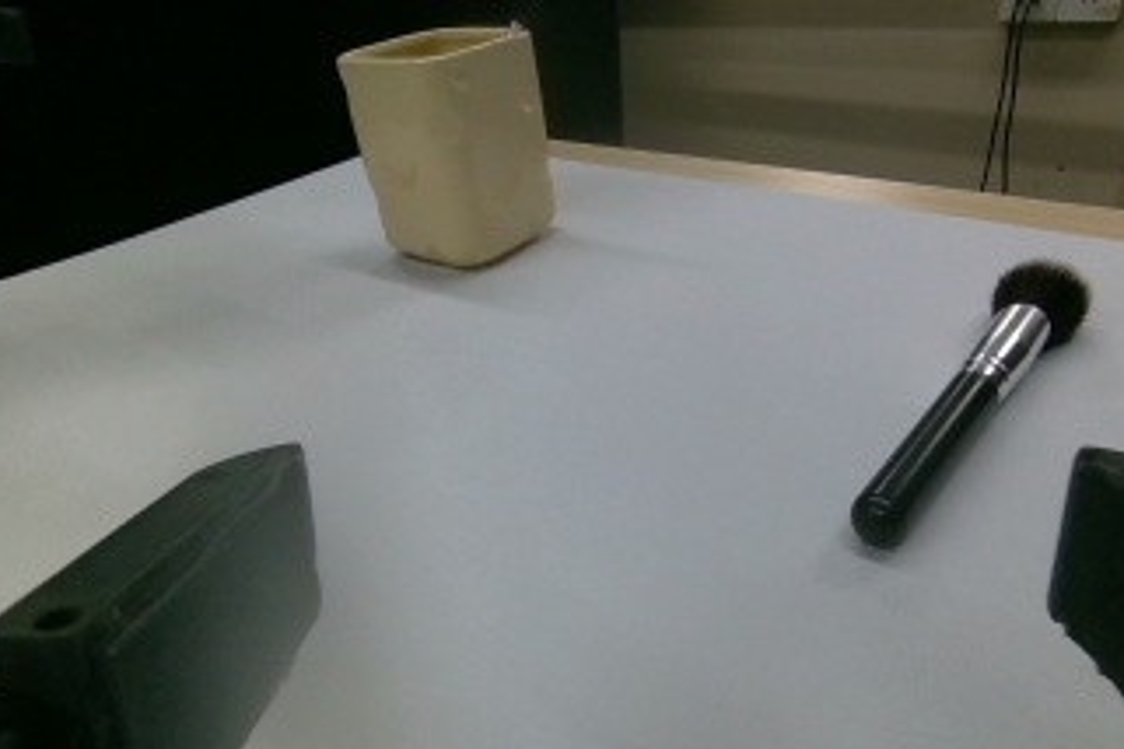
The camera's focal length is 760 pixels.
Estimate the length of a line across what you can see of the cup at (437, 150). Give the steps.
Actual span ≈ 9.6 cm
Opposite edges: (364, 163), (544, 133)
Apparent span = √((544 − 364)² + (163 − 133)²) = 182 px
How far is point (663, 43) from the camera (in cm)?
159.7
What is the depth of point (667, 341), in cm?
32.9
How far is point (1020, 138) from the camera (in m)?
1.311
